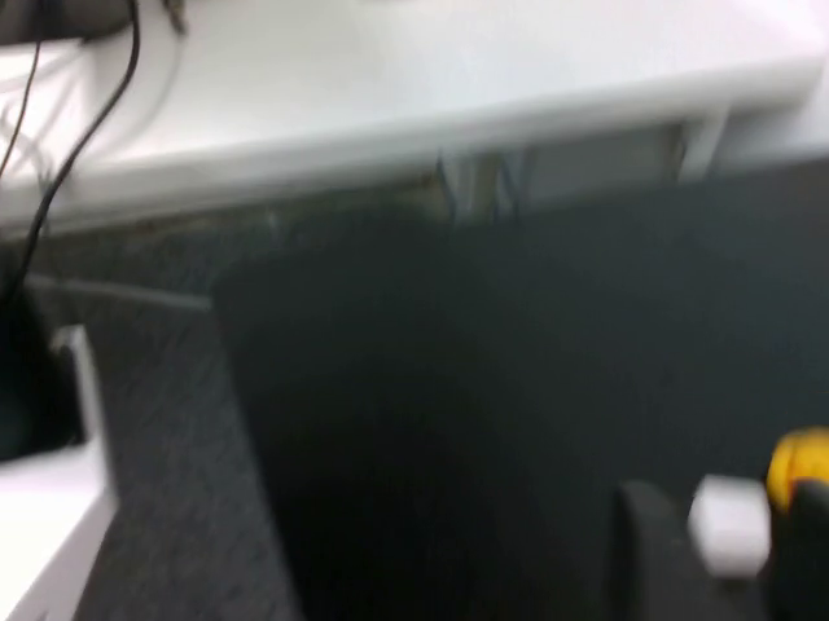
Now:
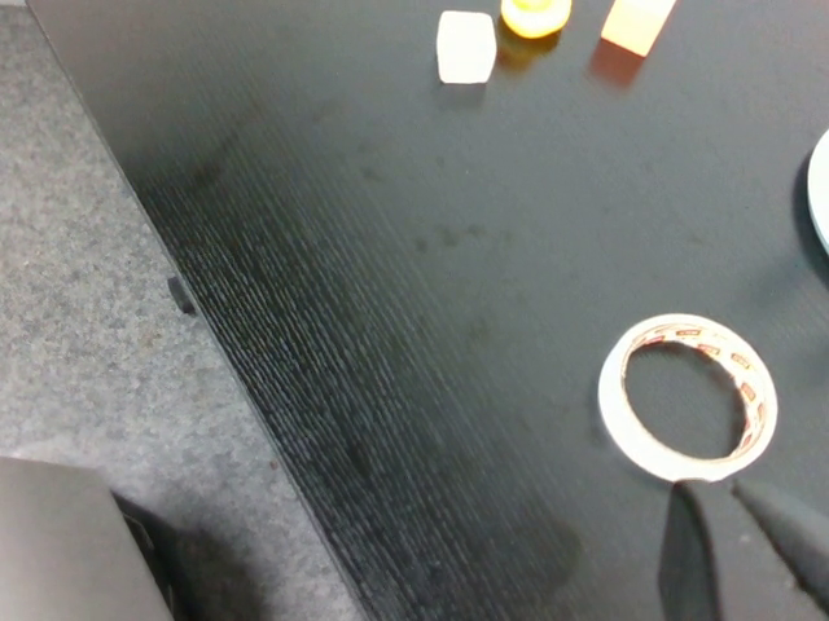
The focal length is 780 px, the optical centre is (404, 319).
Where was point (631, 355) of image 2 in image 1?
out of view
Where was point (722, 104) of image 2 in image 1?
out of view
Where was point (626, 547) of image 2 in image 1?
out of view
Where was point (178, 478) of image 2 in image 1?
out of view
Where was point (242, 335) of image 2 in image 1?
out of view
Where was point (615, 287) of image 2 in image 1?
out of view
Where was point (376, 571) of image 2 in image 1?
out of view
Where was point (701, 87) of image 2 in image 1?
out of view
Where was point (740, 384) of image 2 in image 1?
out of view
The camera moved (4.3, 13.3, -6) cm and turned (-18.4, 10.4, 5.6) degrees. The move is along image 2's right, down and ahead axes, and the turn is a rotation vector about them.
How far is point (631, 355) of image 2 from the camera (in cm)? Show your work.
Same point in image 1: out of view, so can't triangulate
Estimated depth ≈ 44.9 cm
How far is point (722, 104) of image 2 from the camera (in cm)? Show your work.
Same point in image 1: out of view, so can't triangulate
Estimated depth ≈ 54.5 cm
